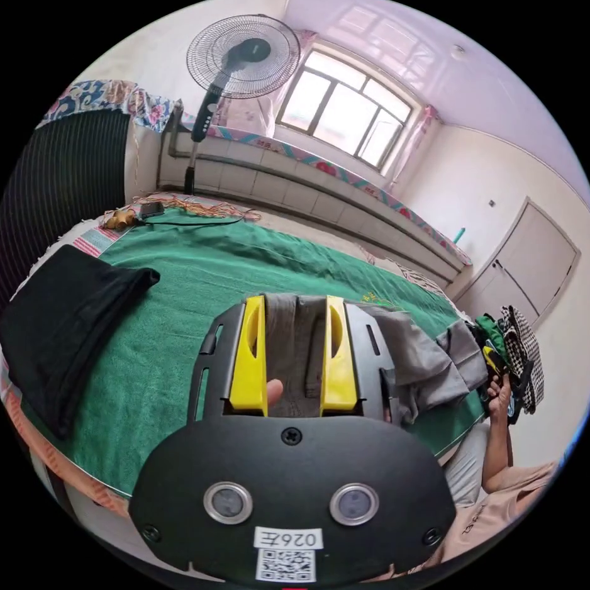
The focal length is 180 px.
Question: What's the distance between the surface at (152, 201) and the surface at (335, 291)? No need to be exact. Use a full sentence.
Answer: The direct distance between the surface at (152, 201) and the surface at (335, 291) works out to 41 in.

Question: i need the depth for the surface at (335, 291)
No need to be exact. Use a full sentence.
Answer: The depth of the surface at (335, 291) is 27 in.

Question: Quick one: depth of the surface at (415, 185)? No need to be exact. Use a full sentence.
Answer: The distance between the lens and the surface at (415, 185) is 134 in.

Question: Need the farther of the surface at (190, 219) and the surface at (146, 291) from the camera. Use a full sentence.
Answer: Between the surface at (190, 219) and the surface at (146, 291), the object deeper in the scene is the surface at (190, 219).

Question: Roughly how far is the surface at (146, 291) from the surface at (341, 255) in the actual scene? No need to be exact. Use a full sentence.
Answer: Going straight from the surface at (146, 291) to the surface at (341, 255) covers 34 in.

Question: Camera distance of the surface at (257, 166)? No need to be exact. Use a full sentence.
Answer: Measured from the camera, the surface at (257, 166) is 49 in away.

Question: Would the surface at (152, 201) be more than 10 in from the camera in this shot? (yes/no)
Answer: yes

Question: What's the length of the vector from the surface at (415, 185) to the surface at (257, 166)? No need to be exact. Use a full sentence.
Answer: The vector from the surface at (415, 185) to the surface at (257, 166) has a length of 172 in.

